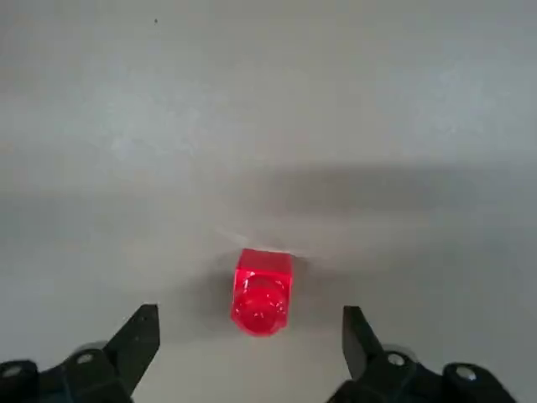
The red block: nearer than 0.03 metres to the end effector's fingertips? Yes
